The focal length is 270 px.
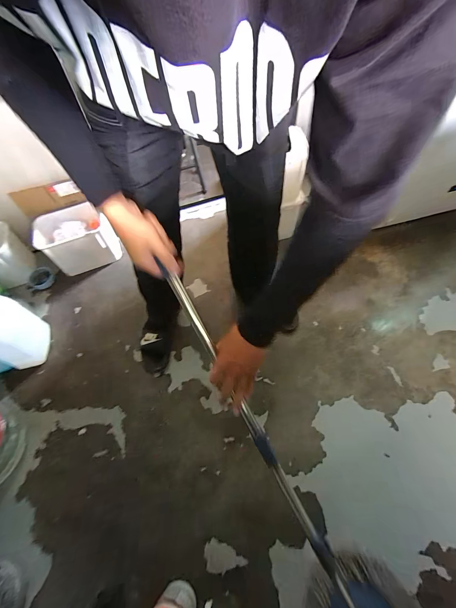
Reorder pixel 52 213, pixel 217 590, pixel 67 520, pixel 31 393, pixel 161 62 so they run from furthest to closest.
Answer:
pixel 52 213
pixel 31 393
pixel 67 520
pixel 217 590
pixel 161 62

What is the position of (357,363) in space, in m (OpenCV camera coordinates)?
(0.467, 0.215, 0.991)

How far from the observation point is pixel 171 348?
3.368ft

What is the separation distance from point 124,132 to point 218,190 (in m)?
1.244

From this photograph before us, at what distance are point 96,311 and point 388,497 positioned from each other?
122.1cm

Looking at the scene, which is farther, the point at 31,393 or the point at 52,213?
the point at 52,213

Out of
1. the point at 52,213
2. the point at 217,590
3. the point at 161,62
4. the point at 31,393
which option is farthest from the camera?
the point at 52,213

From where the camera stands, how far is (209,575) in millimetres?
719

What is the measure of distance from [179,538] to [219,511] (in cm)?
12.9

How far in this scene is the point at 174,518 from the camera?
0.794 m

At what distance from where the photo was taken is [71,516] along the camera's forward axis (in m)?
0.814

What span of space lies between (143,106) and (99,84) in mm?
47

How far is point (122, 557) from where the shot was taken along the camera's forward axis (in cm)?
75.3

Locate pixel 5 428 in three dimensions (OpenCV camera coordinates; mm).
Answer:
(-678, 380, 837)

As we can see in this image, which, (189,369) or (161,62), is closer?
(161,62)

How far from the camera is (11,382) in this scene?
1.012m

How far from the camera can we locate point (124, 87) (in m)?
0.263

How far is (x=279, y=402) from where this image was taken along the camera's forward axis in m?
0.936

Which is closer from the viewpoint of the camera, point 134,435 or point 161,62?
point 161,62

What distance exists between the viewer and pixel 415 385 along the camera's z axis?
937mm

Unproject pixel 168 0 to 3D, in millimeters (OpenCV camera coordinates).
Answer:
(-34, -177, 160)

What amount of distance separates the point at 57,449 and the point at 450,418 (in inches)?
50.23
